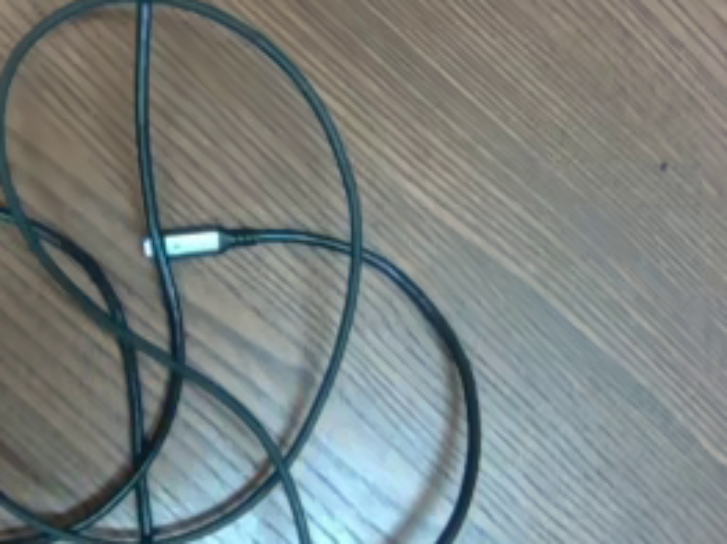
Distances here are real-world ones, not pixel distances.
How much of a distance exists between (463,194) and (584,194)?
0.169 feet

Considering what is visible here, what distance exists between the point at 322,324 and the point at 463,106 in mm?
107

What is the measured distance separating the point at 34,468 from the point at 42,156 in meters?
0.118

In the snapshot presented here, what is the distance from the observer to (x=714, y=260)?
407mm

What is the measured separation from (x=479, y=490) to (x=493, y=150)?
0.136 m

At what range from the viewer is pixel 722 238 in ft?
1.345

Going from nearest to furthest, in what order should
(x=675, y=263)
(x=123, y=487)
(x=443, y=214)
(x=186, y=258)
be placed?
1. (x=123, y=487)
2. (x=186, y=258)
3. (x=443, y=214)
4. (x=675, y=263)

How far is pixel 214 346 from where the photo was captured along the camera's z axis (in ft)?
1.116

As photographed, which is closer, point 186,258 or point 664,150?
point 186,258

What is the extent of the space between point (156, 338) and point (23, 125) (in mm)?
96

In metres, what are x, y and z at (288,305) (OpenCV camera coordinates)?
(-0.030, 0.013, 0.351)

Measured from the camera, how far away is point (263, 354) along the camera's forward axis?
1.133 feet

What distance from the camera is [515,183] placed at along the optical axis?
386 mm

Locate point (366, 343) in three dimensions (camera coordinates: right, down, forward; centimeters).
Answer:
(0.0, 2.8, 35.8)

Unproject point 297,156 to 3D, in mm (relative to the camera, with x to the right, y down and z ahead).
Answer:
(-27, -45, 361)

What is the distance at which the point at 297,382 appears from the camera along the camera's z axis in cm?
34.8

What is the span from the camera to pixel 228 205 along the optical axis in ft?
1.146

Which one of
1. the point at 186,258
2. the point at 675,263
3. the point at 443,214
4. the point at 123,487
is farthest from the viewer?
the point at 675,263

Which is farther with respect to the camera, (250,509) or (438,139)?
(438,139)

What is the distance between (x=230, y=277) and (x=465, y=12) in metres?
0.146

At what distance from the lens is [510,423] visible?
14.60 inches

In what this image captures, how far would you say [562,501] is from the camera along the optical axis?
373mm

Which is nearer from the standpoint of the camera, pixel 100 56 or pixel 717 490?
pixel 100 56
